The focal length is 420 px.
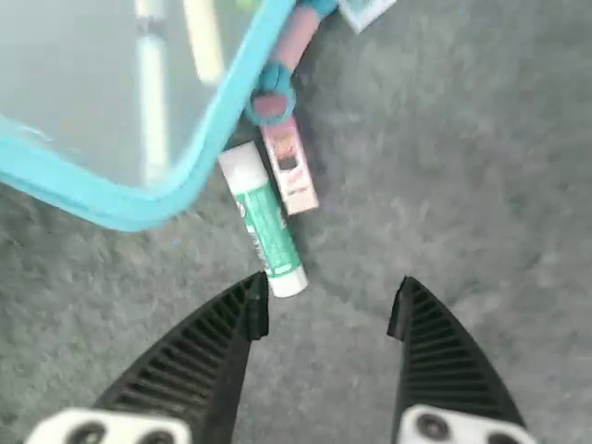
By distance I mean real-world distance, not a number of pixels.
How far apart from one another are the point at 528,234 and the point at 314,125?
135mm

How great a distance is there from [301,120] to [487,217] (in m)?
0.12

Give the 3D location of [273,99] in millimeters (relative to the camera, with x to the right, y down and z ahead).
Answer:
(-15, -58, 198)

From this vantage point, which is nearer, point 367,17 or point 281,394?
point 367,17

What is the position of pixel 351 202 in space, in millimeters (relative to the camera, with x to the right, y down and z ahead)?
(26, -11, 229)

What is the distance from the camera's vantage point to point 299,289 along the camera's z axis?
22.3cm

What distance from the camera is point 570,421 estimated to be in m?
0.26

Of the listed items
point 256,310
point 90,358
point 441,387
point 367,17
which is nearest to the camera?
point 441,387

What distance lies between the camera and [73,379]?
249 mm

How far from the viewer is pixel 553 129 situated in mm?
224

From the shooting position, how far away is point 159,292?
0.778 ft

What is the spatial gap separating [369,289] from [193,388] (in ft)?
0.54

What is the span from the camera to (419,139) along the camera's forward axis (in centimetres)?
22.3

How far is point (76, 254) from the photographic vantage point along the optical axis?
231 millimetres

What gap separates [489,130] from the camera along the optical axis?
0.734 ft

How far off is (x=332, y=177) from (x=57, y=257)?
0.518 feet

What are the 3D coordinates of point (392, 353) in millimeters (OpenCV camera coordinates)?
(52, 78, 249)

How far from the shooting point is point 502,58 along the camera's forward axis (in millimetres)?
217

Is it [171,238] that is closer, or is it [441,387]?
[441,387]

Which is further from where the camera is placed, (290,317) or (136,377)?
(290,317)

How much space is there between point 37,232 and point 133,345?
8.2cm

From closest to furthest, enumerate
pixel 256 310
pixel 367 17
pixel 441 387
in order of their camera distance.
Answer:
1. pixel 441 387
2. pixel 256 310
3. pixel 367 17

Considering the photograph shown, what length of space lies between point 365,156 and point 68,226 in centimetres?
16.5
